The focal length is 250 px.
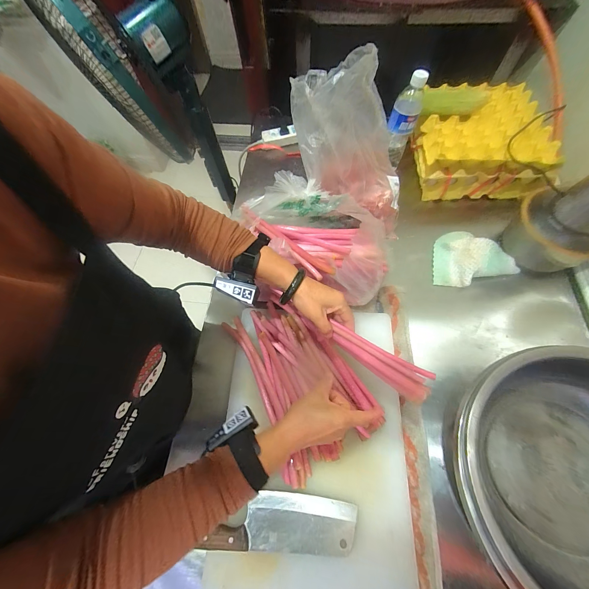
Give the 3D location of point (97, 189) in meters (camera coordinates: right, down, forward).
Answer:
(-0.206, -0.109, 0.261)

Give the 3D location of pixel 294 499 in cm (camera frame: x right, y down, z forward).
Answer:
(0.0, 33.9, 41.2)

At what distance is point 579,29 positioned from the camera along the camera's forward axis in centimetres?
61.3

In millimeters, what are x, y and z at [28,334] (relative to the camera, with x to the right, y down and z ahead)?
(-199, 30, 187)

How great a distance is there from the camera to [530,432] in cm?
41.9

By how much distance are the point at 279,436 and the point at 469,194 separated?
73.6 centimetres

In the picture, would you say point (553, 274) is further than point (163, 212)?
Yes

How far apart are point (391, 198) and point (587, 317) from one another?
1.559 ft

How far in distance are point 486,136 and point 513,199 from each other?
17.9 centimetres

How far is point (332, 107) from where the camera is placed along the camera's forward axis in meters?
0.39

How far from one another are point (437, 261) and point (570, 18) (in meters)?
0.69

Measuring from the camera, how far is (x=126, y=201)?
0.28 metres

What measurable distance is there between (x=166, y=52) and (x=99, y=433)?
85.0cm

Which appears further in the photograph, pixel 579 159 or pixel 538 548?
pixel 579 159

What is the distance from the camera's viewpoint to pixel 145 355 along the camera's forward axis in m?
0.28

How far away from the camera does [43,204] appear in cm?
19.0

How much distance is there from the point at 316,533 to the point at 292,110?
29.60 inches

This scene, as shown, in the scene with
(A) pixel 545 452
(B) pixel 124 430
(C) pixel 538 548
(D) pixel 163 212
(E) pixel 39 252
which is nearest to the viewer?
(E) pixel 39 252

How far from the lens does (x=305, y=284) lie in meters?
0.38

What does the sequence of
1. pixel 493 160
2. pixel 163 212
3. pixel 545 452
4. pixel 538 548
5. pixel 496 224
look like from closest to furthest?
pixel 163 212, pixel 538 548, pixel 545 452, pixel 493 160, pixel 496 224

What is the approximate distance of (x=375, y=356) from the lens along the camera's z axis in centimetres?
39.2

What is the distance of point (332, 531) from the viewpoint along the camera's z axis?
0.39 m
